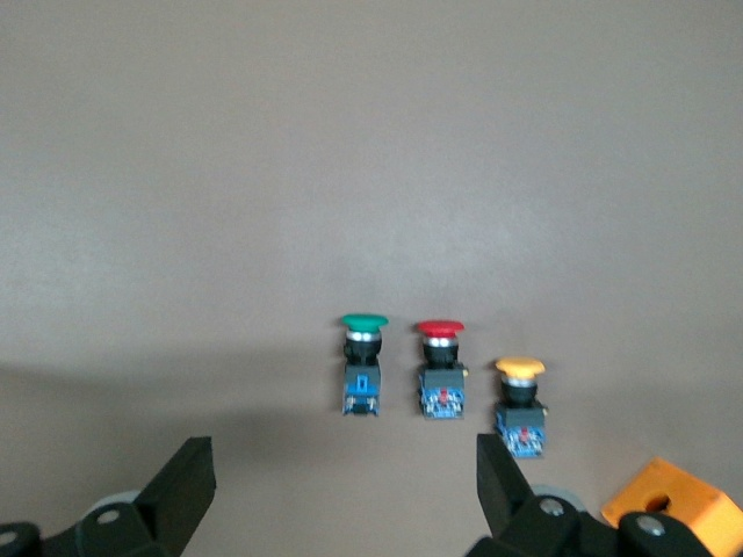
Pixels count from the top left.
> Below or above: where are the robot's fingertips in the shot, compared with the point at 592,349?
below
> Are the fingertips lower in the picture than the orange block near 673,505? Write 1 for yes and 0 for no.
0
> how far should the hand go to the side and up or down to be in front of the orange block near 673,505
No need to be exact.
right by 24 centimetres; down by 13 centimetres
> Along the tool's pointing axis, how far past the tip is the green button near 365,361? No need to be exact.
about 19 centimetres
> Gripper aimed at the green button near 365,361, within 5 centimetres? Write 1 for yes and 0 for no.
1
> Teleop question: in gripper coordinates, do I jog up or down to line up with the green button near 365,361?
down
